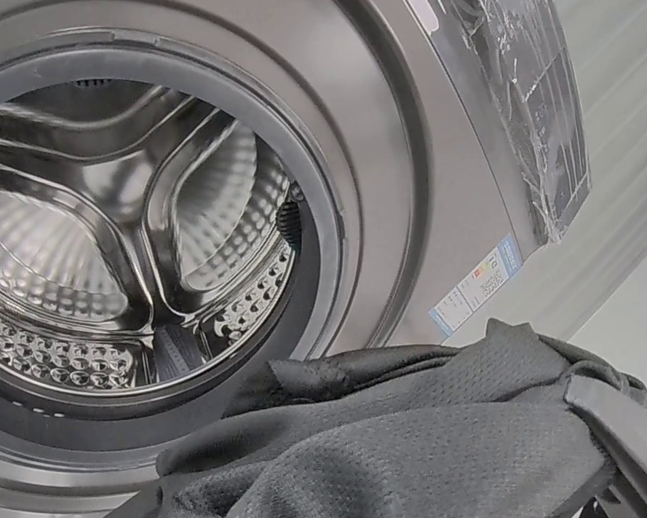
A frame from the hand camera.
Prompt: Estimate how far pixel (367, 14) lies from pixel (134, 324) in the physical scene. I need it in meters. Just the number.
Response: 0.515

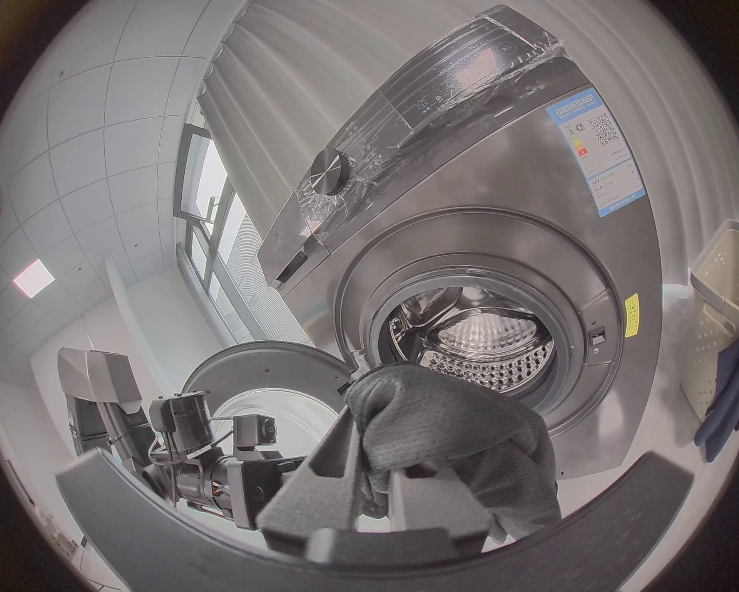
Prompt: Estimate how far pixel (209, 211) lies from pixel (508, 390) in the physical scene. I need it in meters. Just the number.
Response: 2.785

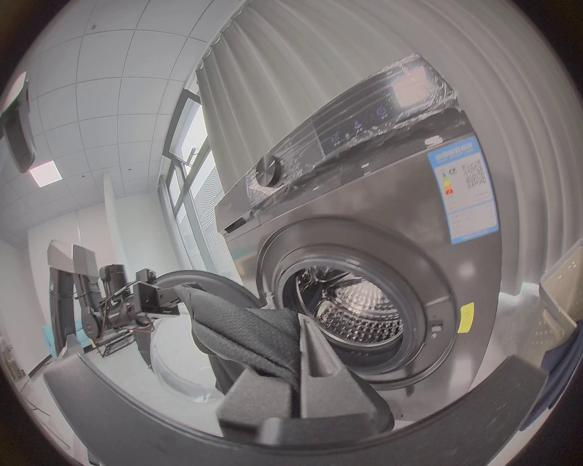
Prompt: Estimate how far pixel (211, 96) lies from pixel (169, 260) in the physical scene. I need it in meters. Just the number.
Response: 3.334

